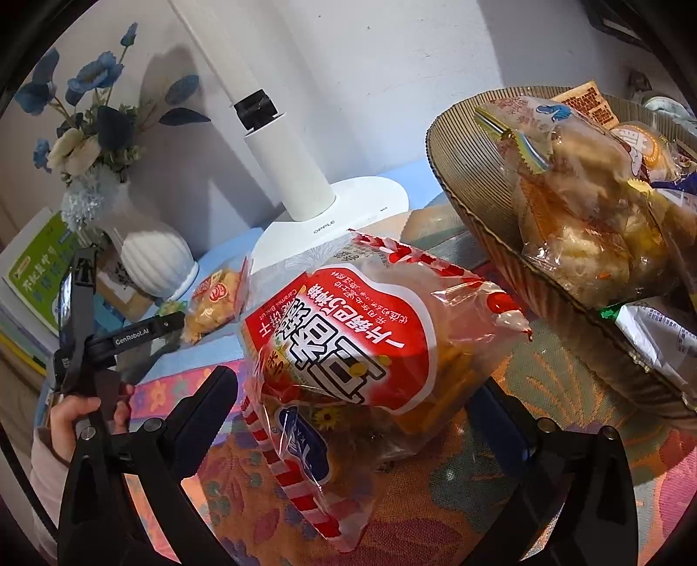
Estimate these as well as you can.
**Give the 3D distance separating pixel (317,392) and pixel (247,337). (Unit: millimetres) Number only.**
99

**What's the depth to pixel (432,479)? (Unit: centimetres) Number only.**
8.2

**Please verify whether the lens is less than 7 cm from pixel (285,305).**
no

